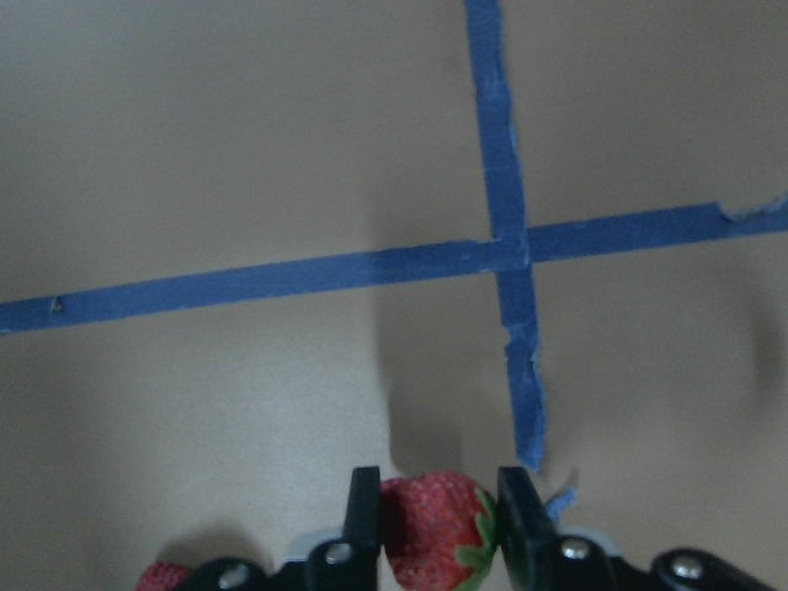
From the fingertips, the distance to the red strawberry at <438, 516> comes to 2.5 cm.
